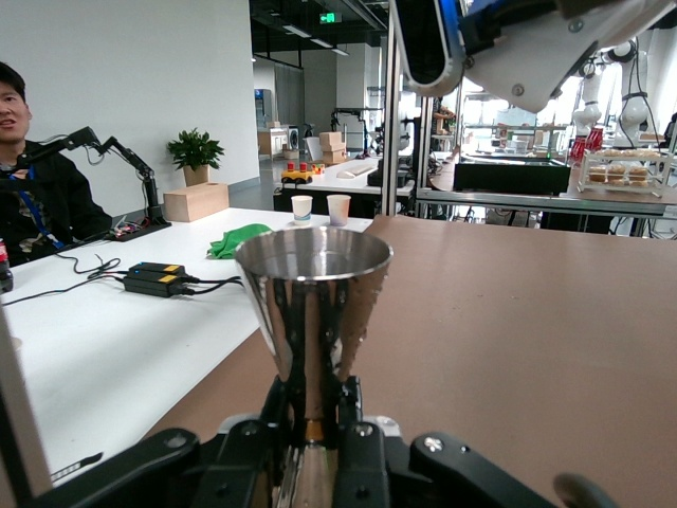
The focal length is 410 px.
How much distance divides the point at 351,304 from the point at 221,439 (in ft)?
0.19

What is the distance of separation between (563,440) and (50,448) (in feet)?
1.76

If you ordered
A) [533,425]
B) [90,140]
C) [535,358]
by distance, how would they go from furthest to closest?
1. [90,140]
2. [535,358]
3. [533,425]

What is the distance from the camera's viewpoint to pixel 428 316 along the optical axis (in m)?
0.69

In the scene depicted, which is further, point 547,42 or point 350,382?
point 547,42

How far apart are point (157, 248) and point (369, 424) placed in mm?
1066

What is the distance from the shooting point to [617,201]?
1.67 m

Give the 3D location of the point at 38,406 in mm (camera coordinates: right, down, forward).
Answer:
(-362, 177, 486)

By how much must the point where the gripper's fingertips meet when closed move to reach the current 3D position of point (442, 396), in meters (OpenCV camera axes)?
(0.132, 0.104, 0.330)

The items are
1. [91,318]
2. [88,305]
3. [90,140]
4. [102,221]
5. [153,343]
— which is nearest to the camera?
[153,343]

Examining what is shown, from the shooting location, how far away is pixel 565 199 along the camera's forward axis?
1710 millimetres

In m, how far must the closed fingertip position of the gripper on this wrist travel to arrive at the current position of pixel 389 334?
0.48

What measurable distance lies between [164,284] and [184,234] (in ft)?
1.45

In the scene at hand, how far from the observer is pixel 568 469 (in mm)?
392

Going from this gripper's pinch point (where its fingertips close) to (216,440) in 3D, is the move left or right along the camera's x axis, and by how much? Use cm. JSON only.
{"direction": "left", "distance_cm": 2.7}

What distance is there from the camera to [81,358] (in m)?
0.58

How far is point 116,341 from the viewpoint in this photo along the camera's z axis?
0.63 m

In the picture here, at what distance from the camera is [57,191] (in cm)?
148.2

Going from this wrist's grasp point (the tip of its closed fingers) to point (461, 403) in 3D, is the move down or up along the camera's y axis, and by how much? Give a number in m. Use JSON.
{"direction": "down", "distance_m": 0.109}

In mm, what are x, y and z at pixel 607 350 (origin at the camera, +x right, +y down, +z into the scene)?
(387, 134, 592)

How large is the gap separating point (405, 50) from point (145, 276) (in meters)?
0.72

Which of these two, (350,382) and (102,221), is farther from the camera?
(102,221)

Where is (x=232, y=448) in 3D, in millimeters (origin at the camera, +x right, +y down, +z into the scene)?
(-29, 51, 109)

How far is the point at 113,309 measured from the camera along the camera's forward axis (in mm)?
734

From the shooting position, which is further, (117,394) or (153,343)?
(153,343)

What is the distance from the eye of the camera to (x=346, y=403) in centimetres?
13.7

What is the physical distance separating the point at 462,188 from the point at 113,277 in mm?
1509
